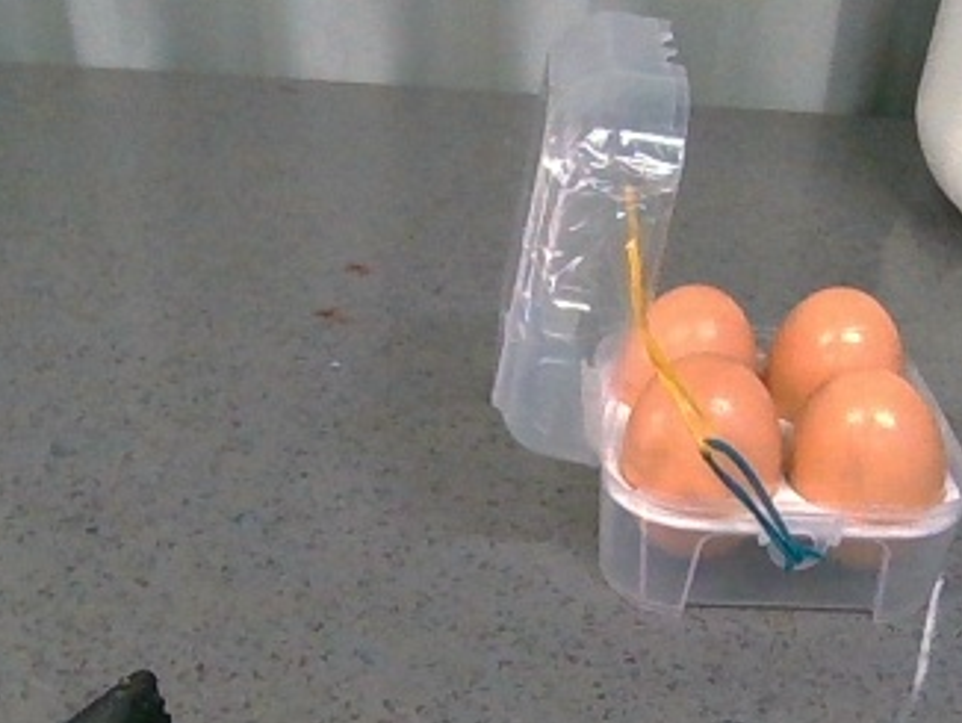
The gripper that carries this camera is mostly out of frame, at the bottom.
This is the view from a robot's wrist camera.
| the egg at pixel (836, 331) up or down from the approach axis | Down. |
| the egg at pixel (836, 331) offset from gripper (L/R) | 7.7 cm right. |
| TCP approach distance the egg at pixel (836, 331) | 24.1 cm. |
